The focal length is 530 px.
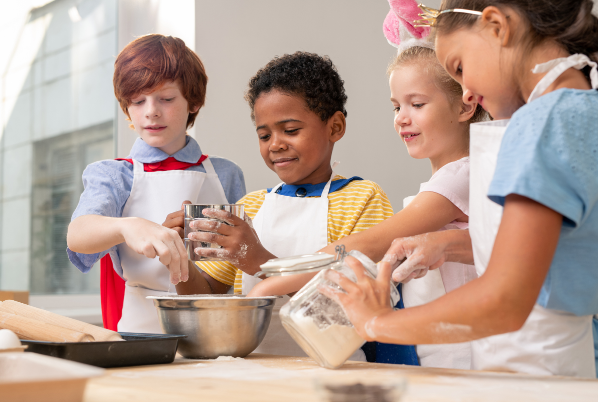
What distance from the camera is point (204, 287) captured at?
128cm

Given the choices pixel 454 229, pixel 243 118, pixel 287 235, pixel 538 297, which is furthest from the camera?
pixel 243 118

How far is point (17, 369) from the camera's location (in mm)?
519

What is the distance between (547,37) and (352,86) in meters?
1.50

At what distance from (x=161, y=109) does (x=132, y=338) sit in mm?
661

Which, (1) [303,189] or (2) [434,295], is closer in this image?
(2) [434,295]

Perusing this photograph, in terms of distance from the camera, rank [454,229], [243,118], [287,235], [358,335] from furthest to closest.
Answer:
[243,118] > [287,235] > [454,229] > [358,335]

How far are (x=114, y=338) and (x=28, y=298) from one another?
126 cm

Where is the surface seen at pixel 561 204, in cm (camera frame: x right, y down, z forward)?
(29, 0, 58)

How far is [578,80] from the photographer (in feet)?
2.37

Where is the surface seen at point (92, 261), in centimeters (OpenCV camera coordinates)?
(-51, 15, 130)

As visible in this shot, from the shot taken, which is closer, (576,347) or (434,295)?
(576,347)

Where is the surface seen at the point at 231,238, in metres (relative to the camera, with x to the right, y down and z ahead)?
(-0.13, 0.07, 1.04)

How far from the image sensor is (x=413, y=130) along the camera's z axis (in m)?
1.18

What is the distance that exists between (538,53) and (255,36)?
1.44 metres

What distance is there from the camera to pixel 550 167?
0.59m

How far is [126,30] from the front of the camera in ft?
7.25

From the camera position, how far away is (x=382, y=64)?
220 cm

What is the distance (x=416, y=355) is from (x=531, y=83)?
24.3 inches

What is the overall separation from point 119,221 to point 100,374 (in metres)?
0.65

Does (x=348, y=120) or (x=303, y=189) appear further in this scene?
(x=348, y=120)

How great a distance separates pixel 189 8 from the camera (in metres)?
1.92

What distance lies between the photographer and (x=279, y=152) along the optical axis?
1.26 metres
